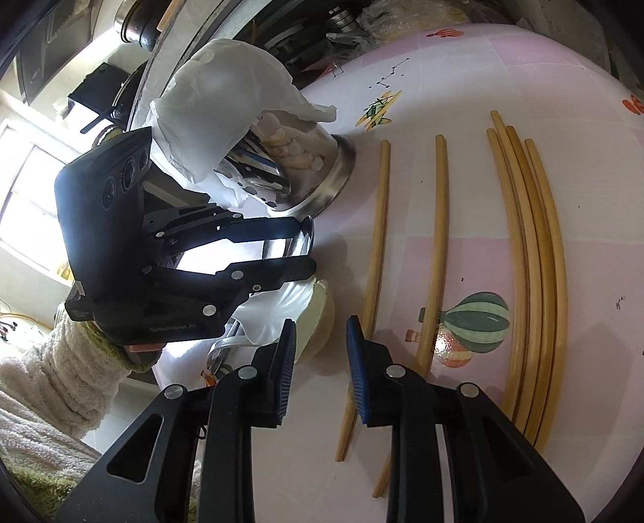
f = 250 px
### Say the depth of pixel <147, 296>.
~0.10 metres

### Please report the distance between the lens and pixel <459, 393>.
~0.07 metres

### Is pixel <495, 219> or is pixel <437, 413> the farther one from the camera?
Pixel <495, 219>

